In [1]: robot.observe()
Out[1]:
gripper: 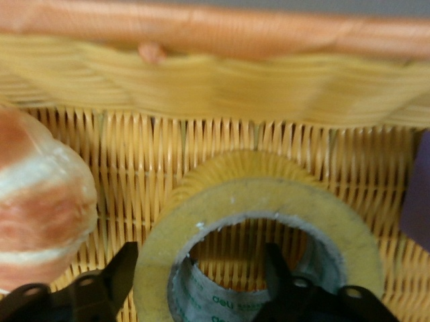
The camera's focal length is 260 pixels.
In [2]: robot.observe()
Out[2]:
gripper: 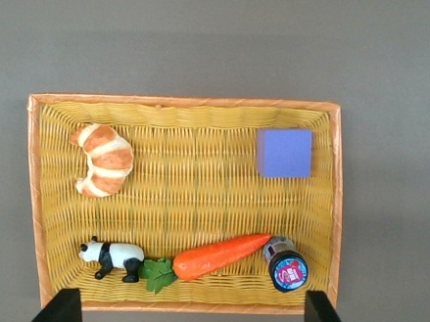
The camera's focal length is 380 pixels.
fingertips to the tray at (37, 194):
38.9 centimeters
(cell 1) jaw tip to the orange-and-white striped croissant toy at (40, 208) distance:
9.5 centimeters
